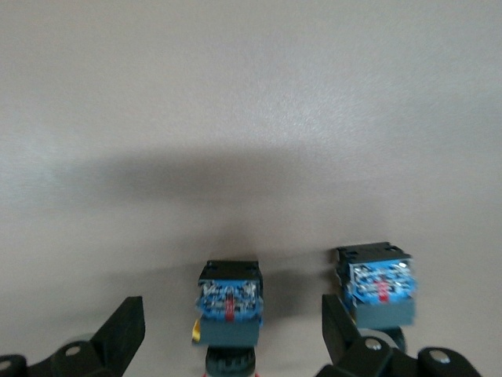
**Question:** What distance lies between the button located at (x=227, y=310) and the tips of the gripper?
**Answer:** 0.6cm

